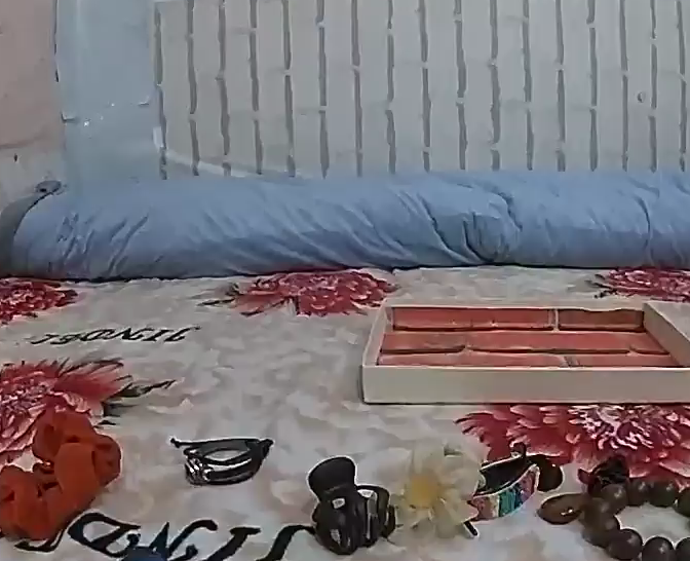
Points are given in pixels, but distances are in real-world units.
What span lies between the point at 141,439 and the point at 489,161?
1.173 metres

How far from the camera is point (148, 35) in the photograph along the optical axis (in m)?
1.460

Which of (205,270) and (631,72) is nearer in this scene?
(205,270)

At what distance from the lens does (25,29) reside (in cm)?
125.1

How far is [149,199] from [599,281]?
2.702 ft

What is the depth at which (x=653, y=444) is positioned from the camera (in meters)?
0.444

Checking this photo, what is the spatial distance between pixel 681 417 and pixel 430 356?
26.7 cm

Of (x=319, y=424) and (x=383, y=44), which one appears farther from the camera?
(x=383, y=44)

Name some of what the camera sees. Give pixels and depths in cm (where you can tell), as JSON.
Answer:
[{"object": "dark bracelet", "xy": [221, 459]}, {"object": "wooden bead bracelet", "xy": [640, 516]}, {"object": "white jewelry tray", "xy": [536, 384], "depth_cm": 52.4}, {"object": "daisy clip", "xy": [432, 492], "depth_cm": 36.0}, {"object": "rolled blue quilt", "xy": [480, 220], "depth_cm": 107.0}, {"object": "orange scrunchie", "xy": [55, 474], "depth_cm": 37.6}]

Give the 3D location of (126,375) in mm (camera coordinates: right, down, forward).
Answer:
(-232, 93, 640)

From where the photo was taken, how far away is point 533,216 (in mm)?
1068

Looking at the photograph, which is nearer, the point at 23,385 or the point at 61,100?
the point at 23,385

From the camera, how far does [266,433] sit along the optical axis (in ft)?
1.610

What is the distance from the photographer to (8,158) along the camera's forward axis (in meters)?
1.219

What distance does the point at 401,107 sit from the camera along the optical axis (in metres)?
1.460

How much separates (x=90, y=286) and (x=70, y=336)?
1.171 feet

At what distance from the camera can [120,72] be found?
1479 mm

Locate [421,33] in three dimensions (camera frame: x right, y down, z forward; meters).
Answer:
(0.164, -0.588, 1.417)
